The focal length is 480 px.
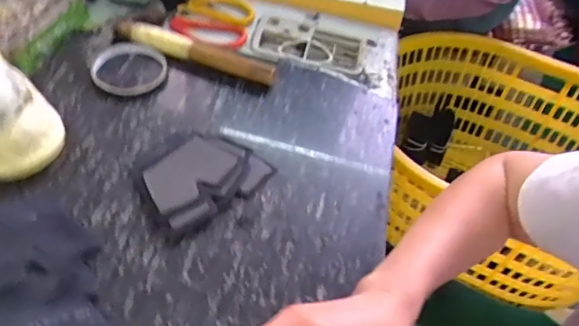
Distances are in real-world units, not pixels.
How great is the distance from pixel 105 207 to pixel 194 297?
121 mm

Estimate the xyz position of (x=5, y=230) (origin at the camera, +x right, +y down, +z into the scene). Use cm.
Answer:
(-21.8, 5.2, 37.3)

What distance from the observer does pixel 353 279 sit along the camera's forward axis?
0.421m

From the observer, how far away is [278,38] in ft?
2.171

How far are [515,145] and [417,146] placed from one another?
9.75 inches

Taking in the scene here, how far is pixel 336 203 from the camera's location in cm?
47.0

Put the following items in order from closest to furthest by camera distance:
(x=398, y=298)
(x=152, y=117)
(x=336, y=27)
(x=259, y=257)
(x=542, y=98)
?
(x=398, y=298), (x=259, y=257), (x=152, y=117), (x=336, y=27), (x=542, y=98)

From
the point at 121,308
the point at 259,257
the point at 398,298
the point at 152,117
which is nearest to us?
the point at 398,298

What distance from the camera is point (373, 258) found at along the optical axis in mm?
433

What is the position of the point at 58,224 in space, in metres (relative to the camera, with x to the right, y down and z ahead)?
(-0.191, 0.051, 0.401)

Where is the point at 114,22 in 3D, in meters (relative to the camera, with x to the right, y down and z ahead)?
(-0.207, -0.166, 0.573)

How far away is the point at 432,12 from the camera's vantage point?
1.041 m

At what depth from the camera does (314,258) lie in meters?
0.431

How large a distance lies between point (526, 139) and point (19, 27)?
3.505 feet

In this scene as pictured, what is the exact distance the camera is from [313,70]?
0.611 m

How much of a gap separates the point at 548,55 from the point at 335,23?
0.633 meters

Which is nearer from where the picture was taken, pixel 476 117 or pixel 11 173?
pixel 11 173

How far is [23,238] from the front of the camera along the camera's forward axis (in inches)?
14.75

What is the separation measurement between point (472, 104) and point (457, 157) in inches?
5.79

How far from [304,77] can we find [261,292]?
0.932 feet

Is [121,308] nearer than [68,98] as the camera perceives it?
Yes

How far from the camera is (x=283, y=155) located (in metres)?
0.495

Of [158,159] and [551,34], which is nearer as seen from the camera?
[158,159]
